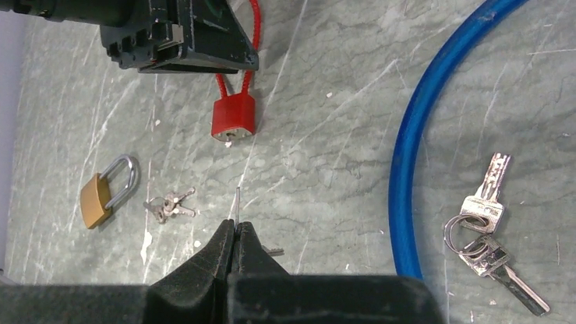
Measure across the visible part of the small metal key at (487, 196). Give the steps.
True size ≈ 4.1 cm
Endpoints: (473, 230), (505, 155)
Apparent size = √((505 − 473)² + (230 − 155)²) = 82 px
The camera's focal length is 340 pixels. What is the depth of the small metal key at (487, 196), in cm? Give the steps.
Depth = focal length × true size / apparent size = 340 × 4.1 / 82 = 17.0 cm
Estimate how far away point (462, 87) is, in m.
0.182
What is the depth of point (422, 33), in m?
0.197
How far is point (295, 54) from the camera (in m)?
0.255
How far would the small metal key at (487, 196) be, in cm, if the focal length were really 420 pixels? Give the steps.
Depth = focal length × true size / apparent size = 420 × 4.1 / 82 = 21.0 cm
